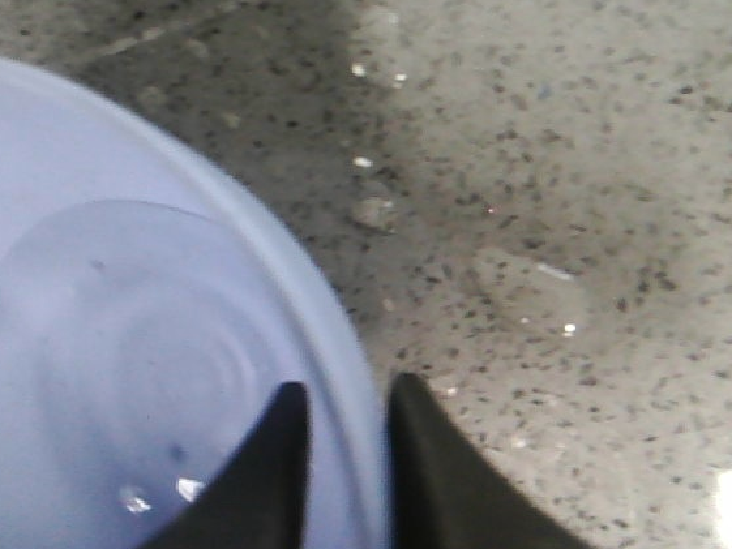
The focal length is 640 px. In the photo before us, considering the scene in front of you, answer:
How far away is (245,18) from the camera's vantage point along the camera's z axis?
0.506 ft

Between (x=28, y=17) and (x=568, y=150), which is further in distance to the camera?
(x=28, y=17)

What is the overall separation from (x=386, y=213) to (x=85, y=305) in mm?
76

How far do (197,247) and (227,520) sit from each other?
0.09 meters

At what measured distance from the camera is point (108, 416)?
15.7 cm

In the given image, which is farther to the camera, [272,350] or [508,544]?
[272,350]

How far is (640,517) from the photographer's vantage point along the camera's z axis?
5.65 inches

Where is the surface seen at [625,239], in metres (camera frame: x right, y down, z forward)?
(0.056, -0.008, 0.140)

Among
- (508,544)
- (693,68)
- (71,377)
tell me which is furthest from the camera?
(71,377)

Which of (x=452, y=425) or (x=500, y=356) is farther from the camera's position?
(x=500, y=356)

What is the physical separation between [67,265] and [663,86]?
14.0 centimetres

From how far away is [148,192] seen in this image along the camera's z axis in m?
0.15

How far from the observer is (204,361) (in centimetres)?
15.3

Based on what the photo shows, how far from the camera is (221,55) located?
15.6cm

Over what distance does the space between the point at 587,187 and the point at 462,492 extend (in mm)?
86

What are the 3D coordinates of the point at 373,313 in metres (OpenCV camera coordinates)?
(0.002, 0.009, 0.152)

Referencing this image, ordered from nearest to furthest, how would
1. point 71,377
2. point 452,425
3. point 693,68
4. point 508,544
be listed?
point 508,544, point 452,425, point 693,68, point 71,377

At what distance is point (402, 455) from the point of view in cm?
9.4

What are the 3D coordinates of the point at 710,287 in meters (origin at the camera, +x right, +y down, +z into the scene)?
(0.072, 0.003, 0.137)

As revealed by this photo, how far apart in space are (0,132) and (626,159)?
134 mm

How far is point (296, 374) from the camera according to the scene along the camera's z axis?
146 millimetres

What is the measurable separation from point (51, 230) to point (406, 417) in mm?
101

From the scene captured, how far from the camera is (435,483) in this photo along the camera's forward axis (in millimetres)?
80
